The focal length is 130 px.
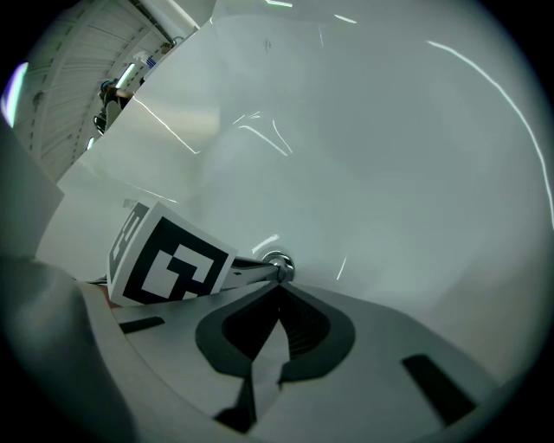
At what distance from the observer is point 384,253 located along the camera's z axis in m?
0.131

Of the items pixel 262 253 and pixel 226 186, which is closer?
pixel 262 253

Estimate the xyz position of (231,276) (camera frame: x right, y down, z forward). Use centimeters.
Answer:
(-4.8, 5.8, 12.4)

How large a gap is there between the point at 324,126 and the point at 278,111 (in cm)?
18.2

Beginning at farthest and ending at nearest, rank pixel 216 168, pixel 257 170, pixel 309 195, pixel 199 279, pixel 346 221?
1. pixel 216 168
2. pixel 257 170
3. pixel 309 195
4. pixel 346 221
5. pixel 199 279

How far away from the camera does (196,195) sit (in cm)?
43.5

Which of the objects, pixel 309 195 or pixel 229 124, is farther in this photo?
pixel 229 124

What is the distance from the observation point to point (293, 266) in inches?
8.02

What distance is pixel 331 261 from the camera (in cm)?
17.5

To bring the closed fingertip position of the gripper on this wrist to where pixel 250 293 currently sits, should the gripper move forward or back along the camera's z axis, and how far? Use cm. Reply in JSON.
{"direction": "back", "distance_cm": 2.6}

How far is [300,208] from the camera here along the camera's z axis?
0.218 metres

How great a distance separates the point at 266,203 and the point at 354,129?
0.671ft

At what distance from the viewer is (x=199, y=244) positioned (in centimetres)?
7.9

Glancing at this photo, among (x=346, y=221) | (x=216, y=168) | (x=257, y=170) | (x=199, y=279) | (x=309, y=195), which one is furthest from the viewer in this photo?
(x=216, y=168)

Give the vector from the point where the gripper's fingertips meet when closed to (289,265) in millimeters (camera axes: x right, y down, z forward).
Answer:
(25, 22, 101)

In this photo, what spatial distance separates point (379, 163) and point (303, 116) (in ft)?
0.587

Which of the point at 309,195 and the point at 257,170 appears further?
the point at 257,170

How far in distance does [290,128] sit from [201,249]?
293 millimetres

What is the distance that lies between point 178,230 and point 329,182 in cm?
19.5

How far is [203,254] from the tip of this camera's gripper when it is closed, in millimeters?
59

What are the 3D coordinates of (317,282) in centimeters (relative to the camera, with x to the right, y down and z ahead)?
(5.7, 9.3, 17.8)

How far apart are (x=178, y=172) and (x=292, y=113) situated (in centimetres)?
51.8

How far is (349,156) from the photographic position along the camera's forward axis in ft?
0.553

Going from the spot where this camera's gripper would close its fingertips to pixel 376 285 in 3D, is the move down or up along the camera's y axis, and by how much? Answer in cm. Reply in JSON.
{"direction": "down", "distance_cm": 2.9}

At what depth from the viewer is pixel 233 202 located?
324 millimetres

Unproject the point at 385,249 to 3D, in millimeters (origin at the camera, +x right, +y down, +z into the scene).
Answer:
(130, 37, 132)

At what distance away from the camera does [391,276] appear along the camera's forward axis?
0.120 m
